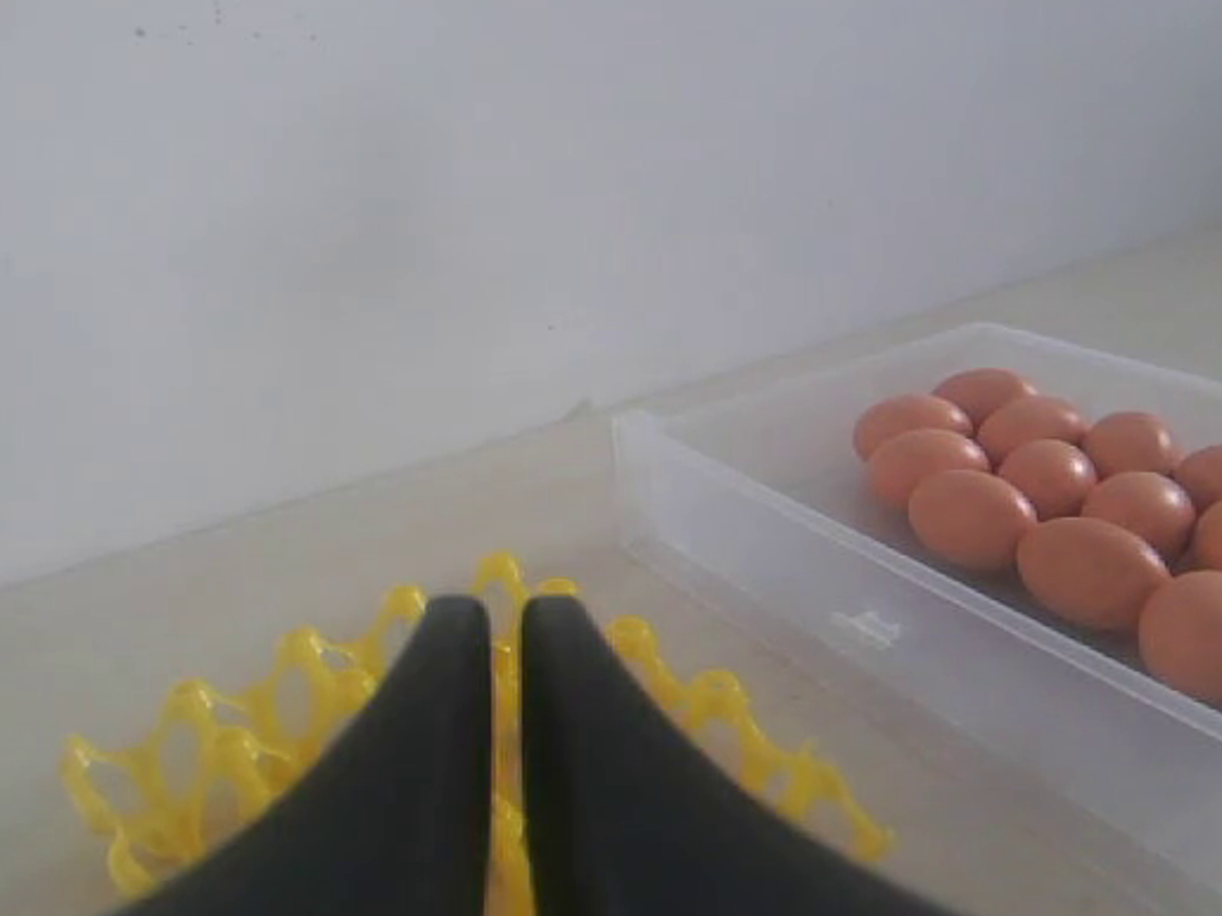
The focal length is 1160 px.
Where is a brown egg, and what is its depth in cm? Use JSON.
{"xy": [1097, 551], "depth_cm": 32.9}
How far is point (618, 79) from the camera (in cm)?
57.0
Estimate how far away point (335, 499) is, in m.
0.56
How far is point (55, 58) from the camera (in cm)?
43.2
